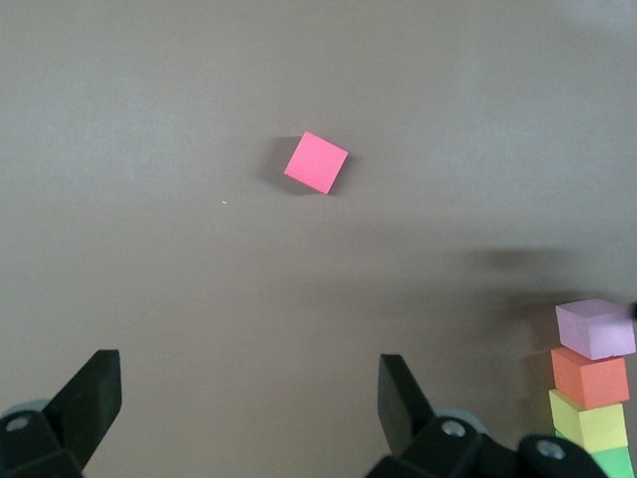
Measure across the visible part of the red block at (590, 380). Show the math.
True size ≈ 6.9 cm
Endpoints: (588, 358), (593, 408)
Size in pixels = √((593 - 588)² + (408 - 358)²) = 50 px
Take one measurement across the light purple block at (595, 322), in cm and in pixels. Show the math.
True size ≈ 8.4 cm
Endpoints: (592, 298), (601, 359)
Size in pixels = √((601 - 592)² + (359 - 298)²) = 62 px
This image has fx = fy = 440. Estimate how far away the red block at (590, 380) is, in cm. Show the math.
Distance = focal length × true size / size in pixels = 440 × 6.9 / 50 = 60.7 cm
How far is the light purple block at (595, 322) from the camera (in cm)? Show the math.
Distance = focal length × true size / size in pixels = 440 × 8.4 / 62 = 59.6 cm
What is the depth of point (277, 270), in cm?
61.9
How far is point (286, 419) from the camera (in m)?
0.64
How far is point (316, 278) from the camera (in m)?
0.62
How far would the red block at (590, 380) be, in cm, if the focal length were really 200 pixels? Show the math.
Distance = focal length × true size / size in pixels = 200 × 6.9 / 50 = 27.6 cm
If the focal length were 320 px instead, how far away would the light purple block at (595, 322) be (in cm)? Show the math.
Distance = focal length × true size / size in pixels = 320 × 8.4 / 62 = 43.4 cm
